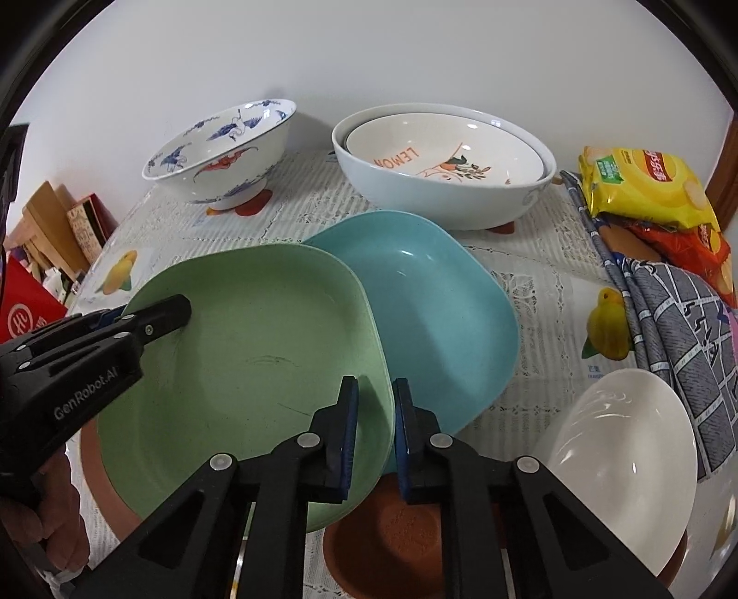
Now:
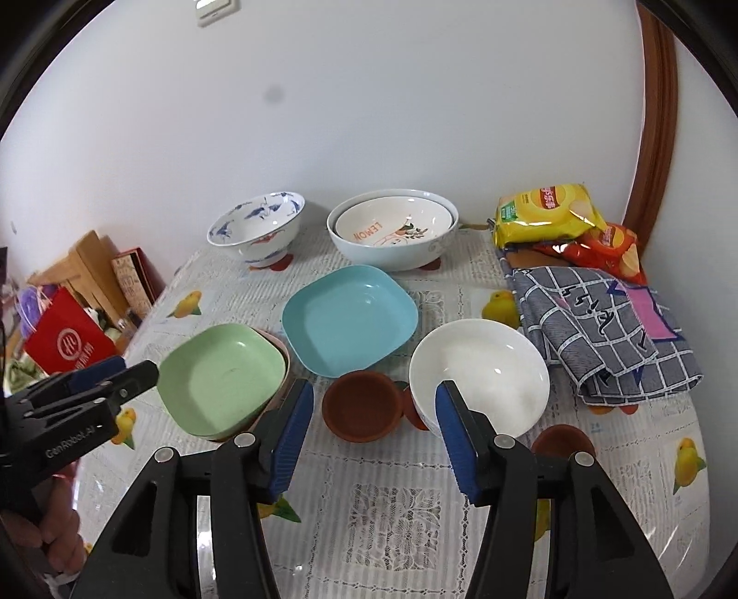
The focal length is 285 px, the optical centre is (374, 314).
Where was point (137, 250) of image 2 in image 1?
[91, 197]
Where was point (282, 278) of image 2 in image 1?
[251, 227]
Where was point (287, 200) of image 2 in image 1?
[271, 110]
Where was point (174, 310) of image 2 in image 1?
[104, 282]
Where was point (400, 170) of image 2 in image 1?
[449, 79]
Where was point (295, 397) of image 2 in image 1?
on the gripper
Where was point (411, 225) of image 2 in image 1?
[462, 157]
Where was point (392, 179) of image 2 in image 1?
[436, 91]
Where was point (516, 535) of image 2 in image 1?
on the gripper
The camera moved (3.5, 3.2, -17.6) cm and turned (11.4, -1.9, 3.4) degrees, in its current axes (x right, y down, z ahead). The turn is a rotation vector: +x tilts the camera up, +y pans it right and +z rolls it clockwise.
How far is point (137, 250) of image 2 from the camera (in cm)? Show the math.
In image 1: (91, 197)
Lens distortion: too large to triangulate
Depth ~ 60.9 cm
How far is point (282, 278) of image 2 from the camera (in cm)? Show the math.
In image 1: (251, 227)
Lens distortion: too large to triangulate
Depth ~ 43.0 cm
